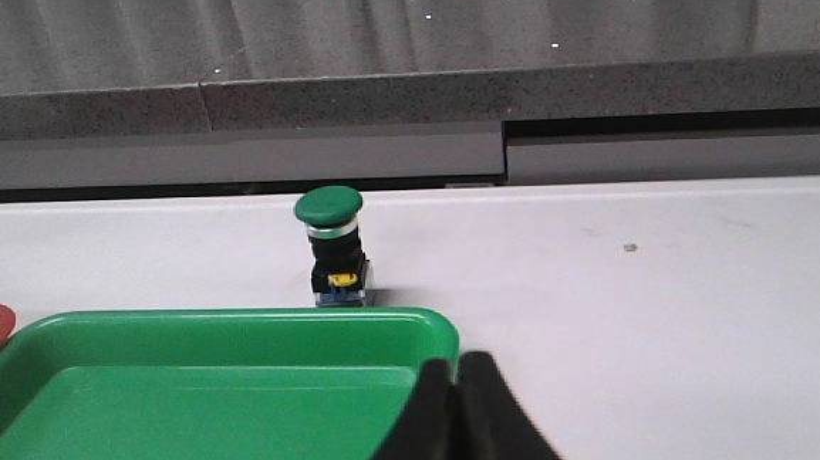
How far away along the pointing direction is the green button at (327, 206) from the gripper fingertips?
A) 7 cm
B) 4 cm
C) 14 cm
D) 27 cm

D

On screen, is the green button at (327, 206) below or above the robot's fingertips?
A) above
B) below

A

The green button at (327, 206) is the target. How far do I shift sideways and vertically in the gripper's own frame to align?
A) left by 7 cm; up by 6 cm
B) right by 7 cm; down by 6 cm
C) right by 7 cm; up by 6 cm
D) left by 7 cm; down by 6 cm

D

